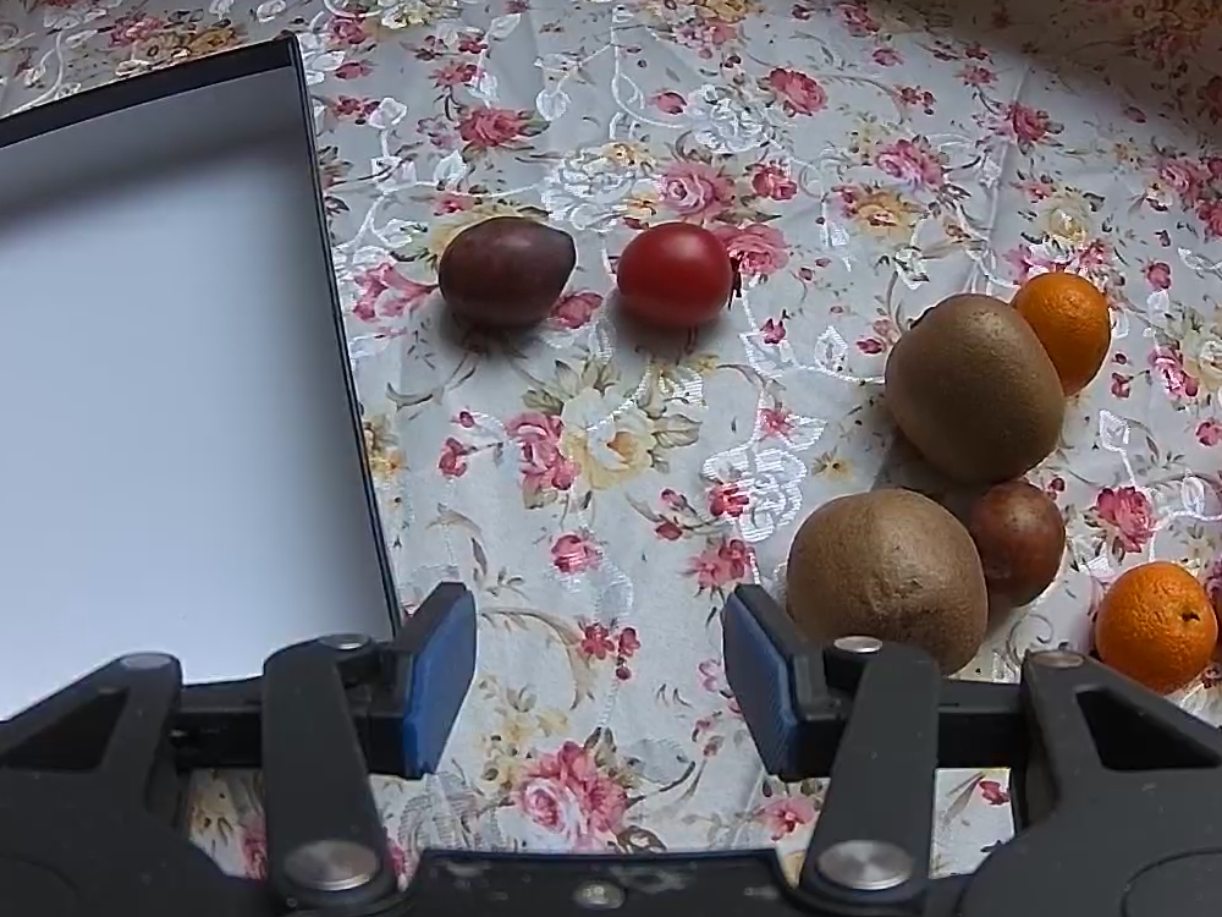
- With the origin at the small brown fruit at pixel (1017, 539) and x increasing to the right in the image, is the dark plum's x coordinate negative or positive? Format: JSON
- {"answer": "negative"}
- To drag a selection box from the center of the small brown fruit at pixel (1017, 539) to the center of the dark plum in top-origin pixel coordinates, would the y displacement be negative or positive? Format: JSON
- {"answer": "negative"}
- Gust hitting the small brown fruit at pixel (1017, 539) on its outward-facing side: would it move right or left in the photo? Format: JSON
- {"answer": "left"}
